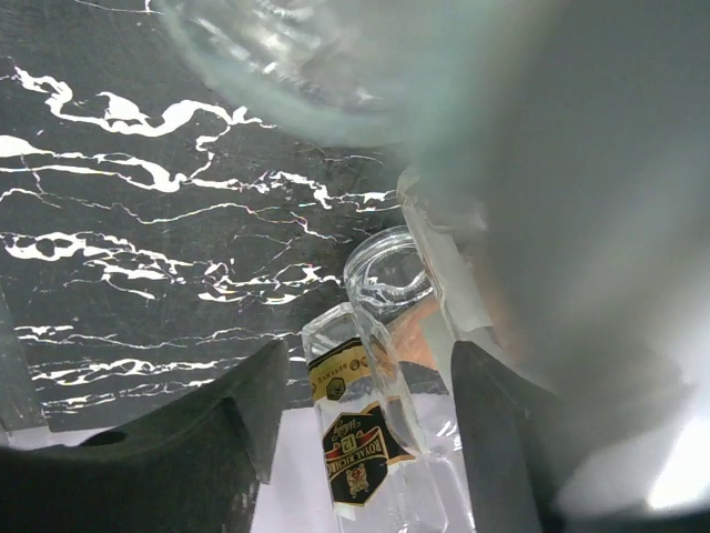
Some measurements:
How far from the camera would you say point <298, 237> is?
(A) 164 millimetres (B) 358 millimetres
(B) 358 millimetres
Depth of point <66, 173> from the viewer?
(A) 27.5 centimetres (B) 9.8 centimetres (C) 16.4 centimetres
(A) 27.5 centimetres
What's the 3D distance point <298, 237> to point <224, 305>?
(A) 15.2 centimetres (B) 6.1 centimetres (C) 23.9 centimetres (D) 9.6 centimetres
(D) 9.6 centimetres
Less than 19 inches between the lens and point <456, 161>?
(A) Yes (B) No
(A) Yes
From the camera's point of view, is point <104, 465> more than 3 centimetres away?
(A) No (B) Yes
(B) Yes
